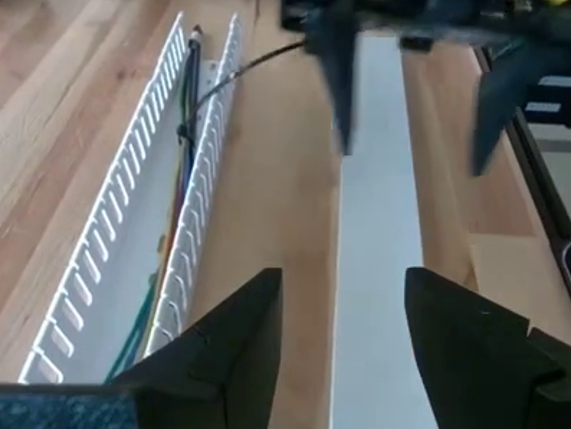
In the gripper frame, the long white slotted plastic duct near (102, 291)'s up/down displacement from the approach line is 7.7 centimetres down.
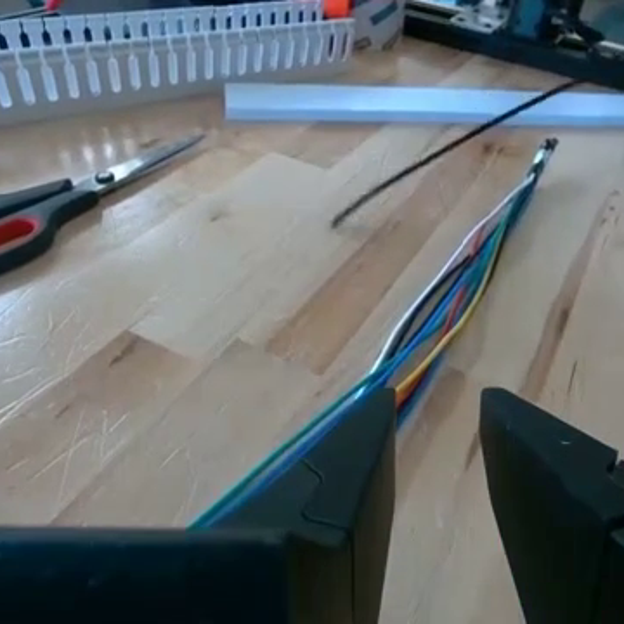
In the gripper frame, the white strip near (259, 103)'s up/down displacement from the approach line is 6.3 centimetres up.
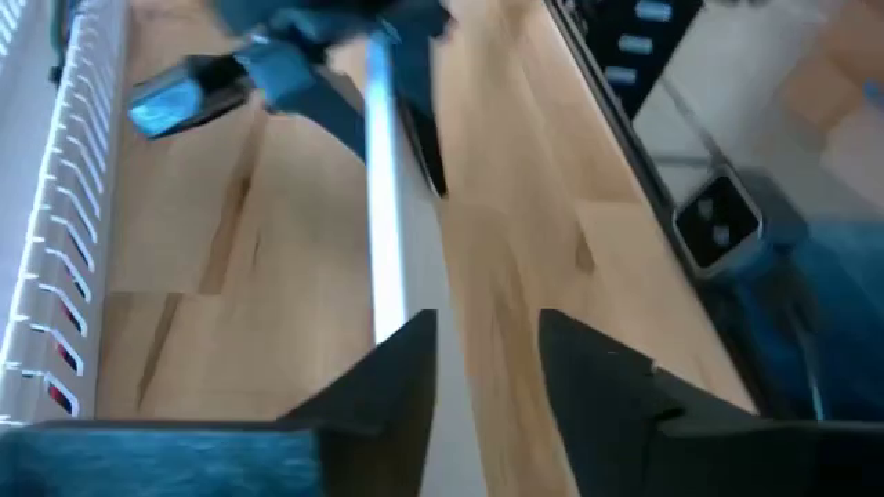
In the gripper frame, the long white slotted plastic duct near (60, 129)'s up/down displacement from the approach line is 4.2 centimetres up.
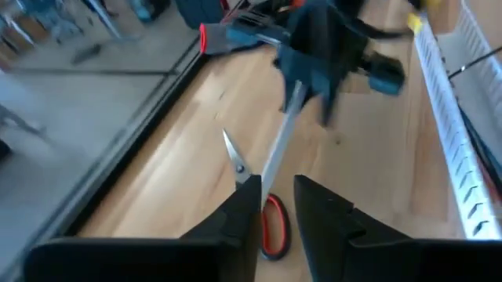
In the gripper frame, the scissors near (272, 254)'s up/down displacement from the approach line is 13.6 centimetres down.
